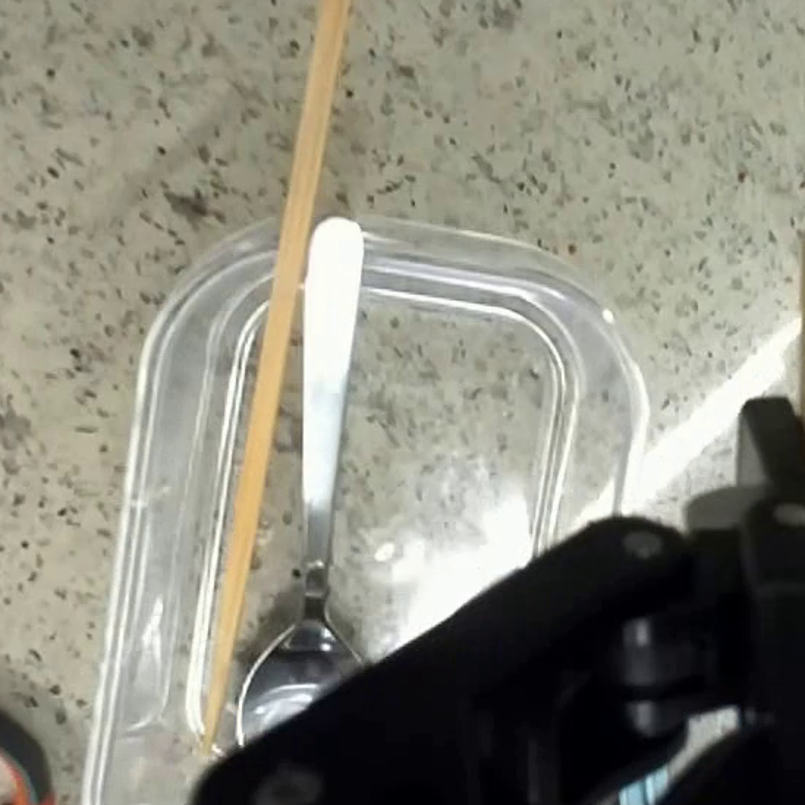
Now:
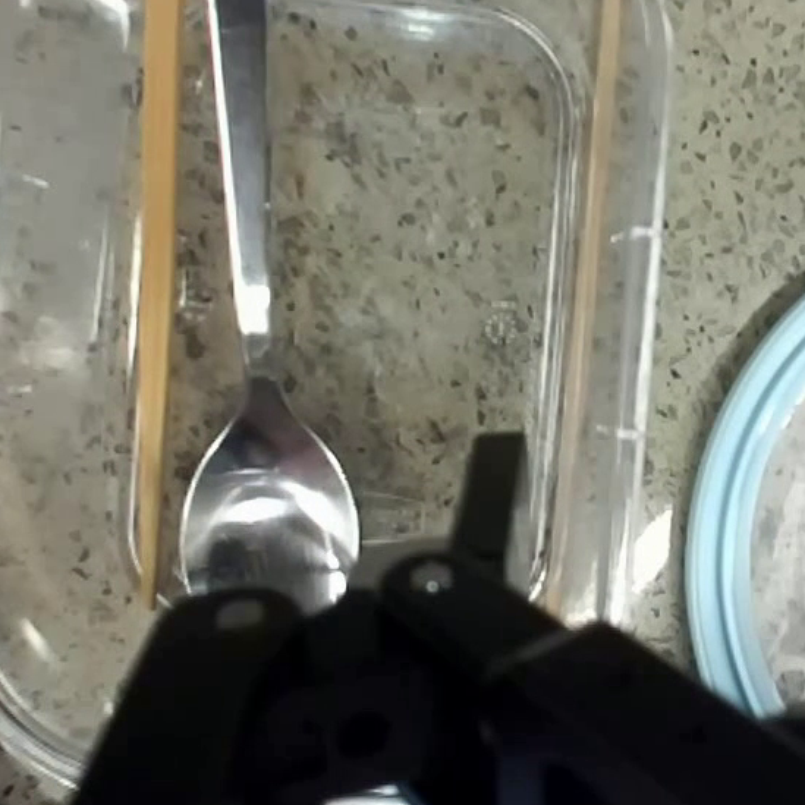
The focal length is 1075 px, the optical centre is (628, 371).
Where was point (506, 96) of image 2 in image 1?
[513, 376]
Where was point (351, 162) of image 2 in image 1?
[387, 423]
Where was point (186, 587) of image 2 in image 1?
[237, 741]
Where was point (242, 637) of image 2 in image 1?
on the gripper
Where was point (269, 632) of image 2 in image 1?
on the gripper
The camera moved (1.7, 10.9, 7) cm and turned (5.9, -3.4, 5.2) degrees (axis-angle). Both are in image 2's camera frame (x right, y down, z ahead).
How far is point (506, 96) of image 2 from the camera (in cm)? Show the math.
In image 1: (513, 376)
Lens distortion: small
Corrected for the turn = (513, 376) rotated by (-5.9, 3.4, -5.2) degrees = (583, 494)
Disparity in y = 494 − 96 = 398 px
Pixels from centre = 494 − 371 = 123 px
Depth = (focal length × move down − pixels from centre × move ahead) ÷ disparity = (1075 × 10.9 − 123 × 7) ÷ 398 = (11717.5 − 861) ÷ 398 = 10856.5 ÷ 398 = 27.3 cm
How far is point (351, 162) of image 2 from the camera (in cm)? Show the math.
In image 1: (387, 423)
Lens distortion: small
Corrected for the turn = (387, 423) rotated by (-5.9, 3.4, -5.2) degrees = (462, 552)
Disparity in y = 552 − 162 = 390 px
Pixels from centre = 552 − 371 = 181 px
Depth = (focal length × move down − pixels from centre × move ahead) ÷ disparity = (1075 × 10.9 − 181 × 7) ÷ 390 = (11717.5 − 1267) ÷ 390 = 10450.5 ÷ 390 = 26.8 cm
